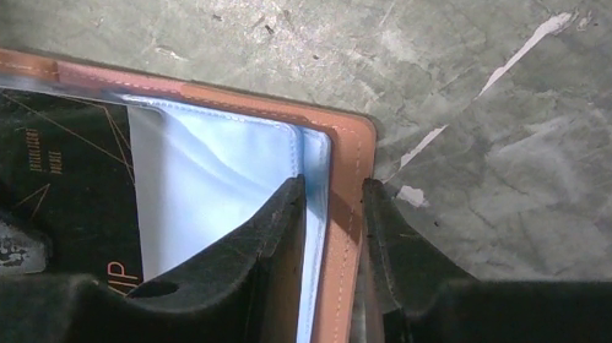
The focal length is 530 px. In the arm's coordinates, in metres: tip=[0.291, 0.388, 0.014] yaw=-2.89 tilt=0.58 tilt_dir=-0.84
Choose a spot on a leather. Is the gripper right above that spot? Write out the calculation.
Leather: at (350, 131)
Going straight down, the gripper lands at: (338, 182)
Error right in the image ≈ 0.004 m
Error up in the image ≈ 0.015 m
Image right, in the arm's axes = (cos(yaw), sin(yaw)) = (cos(-2.89), sin(-2.89)) = (-0.969, -0.249)
Image up, in the arm's axes = (-sin(yaw), cos(yaw)) = (0.249, -0.969)
Move = error right × image right + error up × image up = 0.004 × (-0.969, -0.249) + 0.015 × (0.249, -0.969) = (0.000, -0.016) m
Goal = tip + move = (0.291, 0.388) + (0.000, -0.016) = (0.291, 0.372) m
Length of the move = √(0.000² + (-0.016)²) = 0.016 m
Lined up (within 0.02 m)? 0.016 < 0.02, so yes
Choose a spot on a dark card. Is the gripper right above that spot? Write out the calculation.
Dark card: at (53, 137)
Going straight down, the gripper lands at: (338, 182)
Error right in the image ≈ -0.090 m
Error up in the image ≈ 0.007 m
Image right, in the arm's axes = (cos(yaw), sin(yaw)) = (cos(-2.89), sin(-2.89)) = (-0.969, -0.249)
Image up, in the arm's axes = (-sin(yaw), cos(yaw)) = (0.249, -0.969)
Move = error right × image right + error up × image up = -0.090 × (-0.969, -0.249) + 0.007 × (0.249, -0.969) = (0.089, 0.016) m
Goal = tip + move = (0.291, 0.388) + (0.089, 0.016) = (0.380, 0.404) m
Length of the move = √(0.089² + 0.016²) = 0.090 m
Lined up (within 0.02 m)? 0.090 ≥ 0.02, so no
